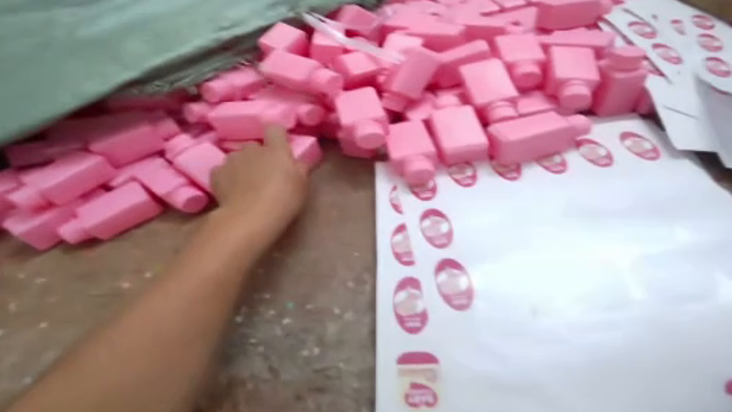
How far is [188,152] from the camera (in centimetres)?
41.5

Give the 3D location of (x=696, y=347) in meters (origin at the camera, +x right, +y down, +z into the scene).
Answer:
(0.190, 0.105, 0.273)

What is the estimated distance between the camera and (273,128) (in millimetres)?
387

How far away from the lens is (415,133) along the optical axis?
40.8 cm

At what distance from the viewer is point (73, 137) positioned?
45.8 centimetres

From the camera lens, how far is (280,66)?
40.3 centimetres

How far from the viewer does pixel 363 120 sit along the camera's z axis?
1.274 feet

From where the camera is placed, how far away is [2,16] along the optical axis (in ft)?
1.570

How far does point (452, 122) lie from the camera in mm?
399

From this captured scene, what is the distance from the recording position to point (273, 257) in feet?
1.233

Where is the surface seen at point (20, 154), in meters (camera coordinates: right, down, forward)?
(-0.370, -0.074, 0.457)

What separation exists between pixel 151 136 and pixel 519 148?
36.8cm

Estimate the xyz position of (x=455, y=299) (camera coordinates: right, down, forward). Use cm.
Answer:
(6.1, 8.2, 31.4)

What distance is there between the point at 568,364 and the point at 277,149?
283 millimetres
